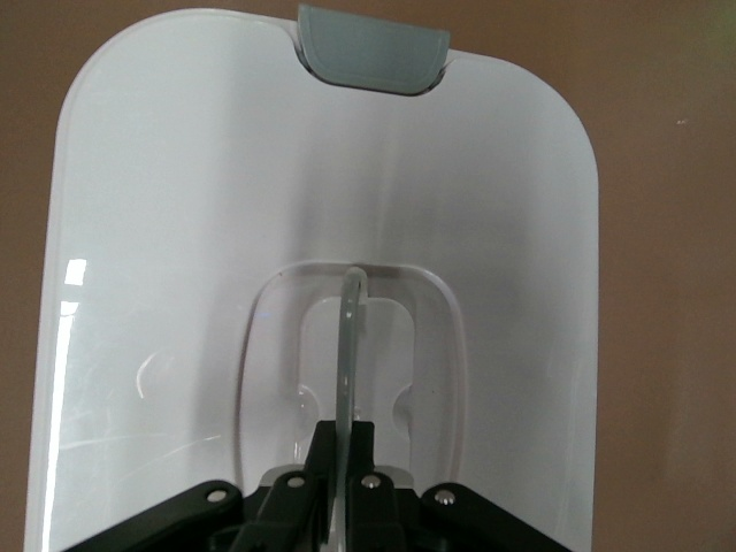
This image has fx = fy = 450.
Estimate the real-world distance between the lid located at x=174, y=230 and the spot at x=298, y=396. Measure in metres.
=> 0.084 metres.
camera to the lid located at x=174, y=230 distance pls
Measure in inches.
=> 6.9 inches.
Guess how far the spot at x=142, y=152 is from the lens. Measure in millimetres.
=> 171 millimetres.
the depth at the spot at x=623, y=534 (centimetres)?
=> 38.5 centimetres.
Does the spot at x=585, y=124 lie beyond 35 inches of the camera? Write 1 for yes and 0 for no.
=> 0
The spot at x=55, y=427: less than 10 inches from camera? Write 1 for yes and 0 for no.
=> 1
